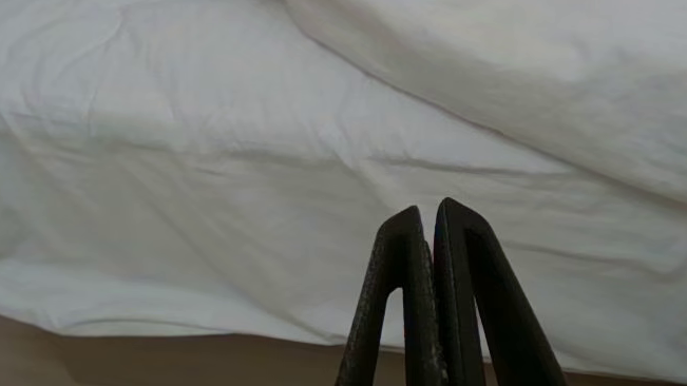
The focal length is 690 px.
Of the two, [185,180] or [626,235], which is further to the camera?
[185,180]

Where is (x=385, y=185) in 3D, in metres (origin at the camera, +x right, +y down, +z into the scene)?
(0.037, -0.006, 0.580)

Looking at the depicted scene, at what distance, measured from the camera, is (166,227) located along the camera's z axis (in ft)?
2.20

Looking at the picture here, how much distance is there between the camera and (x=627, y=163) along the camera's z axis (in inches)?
20.14

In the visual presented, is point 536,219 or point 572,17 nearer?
point 572,17

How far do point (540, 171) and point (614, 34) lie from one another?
11.3 centimetres

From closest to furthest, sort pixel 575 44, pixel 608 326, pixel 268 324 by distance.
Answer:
pixel 575 44, pixel 608 326, pixel 268 324

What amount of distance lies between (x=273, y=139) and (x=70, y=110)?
189 mm

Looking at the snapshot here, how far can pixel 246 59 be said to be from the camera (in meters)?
0.62

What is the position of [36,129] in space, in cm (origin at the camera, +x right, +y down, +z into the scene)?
(-27.5, -5.6, 63.9)

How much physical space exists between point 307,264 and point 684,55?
0.35 m

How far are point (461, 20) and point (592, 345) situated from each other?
315 millimetres

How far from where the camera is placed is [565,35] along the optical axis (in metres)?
0.51

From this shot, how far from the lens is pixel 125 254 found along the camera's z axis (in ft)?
2.34

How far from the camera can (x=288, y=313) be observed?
2.221ft

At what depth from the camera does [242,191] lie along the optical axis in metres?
0.61

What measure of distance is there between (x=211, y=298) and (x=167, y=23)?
271mm

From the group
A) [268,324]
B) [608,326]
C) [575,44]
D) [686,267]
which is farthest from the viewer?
[268,324]

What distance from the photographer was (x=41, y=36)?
669mm

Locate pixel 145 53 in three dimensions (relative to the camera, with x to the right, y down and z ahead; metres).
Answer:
(-0.177, -0.125, 0.644)

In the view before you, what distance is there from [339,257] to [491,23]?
0.795ft

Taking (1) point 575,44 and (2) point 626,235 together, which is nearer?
(1) point 575,44

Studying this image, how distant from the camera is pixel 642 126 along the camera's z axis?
1.635ft
